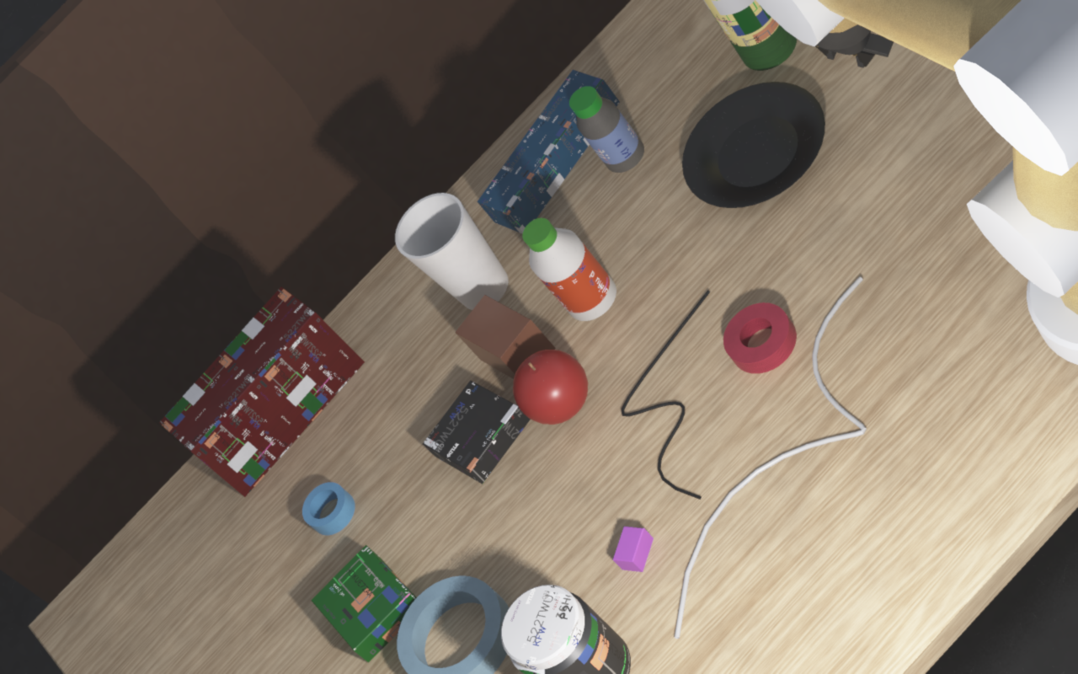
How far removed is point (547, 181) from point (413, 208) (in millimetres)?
151

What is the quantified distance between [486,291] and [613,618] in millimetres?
404

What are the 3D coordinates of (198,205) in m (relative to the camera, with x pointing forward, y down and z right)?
(2.449, -0.144, -0.372)

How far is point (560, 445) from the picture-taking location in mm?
2111

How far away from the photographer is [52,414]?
97.14 inches

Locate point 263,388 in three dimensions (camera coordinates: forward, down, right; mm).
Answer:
(2220, 51, -273)

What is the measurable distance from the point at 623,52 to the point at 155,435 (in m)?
0.702

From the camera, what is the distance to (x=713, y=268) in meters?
2.139

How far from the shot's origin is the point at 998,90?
1.497 meters

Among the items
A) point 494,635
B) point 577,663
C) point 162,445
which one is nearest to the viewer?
point 577,663

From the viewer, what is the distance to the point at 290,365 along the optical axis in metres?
2.230

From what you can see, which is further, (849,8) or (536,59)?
(536,59)

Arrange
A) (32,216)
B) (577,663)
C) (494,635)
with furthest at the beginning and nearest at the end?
(32,216)
(494,635)
(577,663)

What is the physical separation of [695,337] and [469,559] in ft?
0.972

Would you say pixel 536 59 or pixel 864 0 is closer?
pixel 864 0

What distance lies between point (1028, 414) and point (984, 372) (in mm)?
62

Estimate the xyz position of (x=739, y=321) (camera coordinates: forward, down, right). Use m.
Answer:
(2.064, -0.014, 0.185)

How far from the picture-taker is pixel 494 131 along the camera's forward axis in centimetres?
264.7

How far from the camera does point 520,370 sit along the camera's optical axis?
82.72 inches

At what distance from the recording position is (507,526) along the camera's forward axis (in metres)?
2.090

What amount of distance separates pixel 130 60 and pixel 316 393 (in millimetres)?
397

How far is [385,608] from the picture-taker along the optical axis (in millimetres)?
2068

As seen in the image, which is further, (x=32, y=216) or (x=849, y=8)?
(x=32, y=216)
